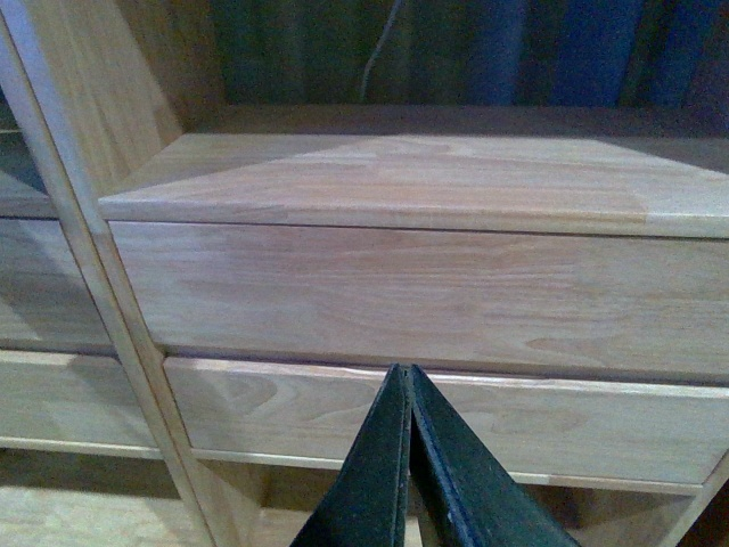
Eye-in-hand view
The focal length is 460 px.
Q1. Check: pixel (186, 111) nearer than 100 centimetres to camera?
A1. yes

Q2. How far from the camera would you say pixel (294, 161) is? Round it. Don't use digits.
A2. forty-one centimetres

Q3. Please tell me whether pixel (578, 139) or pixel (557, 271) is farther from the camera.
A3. pixel (578, 139)

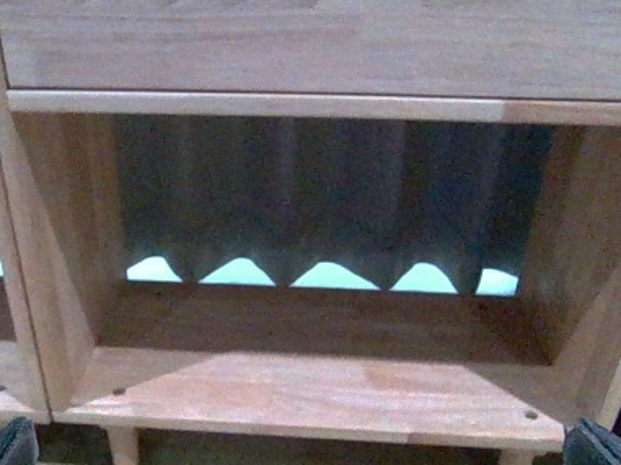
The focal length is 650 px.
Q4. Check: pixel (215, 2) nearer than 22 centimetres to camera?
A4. no

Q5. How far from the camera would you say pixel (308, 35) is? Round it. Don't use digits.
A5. forty-eight centimetres

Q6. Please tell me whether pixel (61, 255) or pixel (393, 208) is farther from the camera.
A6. pixel (393, 208)

